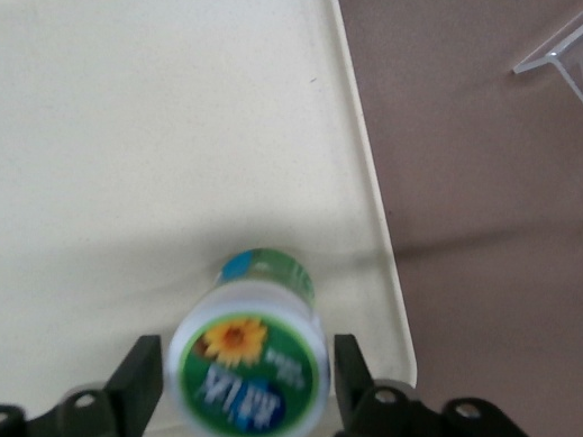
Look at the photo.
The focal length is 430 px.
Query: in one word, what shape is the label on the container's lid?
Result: round
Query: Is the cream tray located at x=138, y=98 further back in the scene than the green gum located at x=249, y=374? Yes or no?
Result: yes
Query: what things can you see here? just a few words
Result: white and green container, cream tray, black gripper fingers, clear plastic piece, brown surface
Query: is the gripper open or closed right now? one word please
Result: open
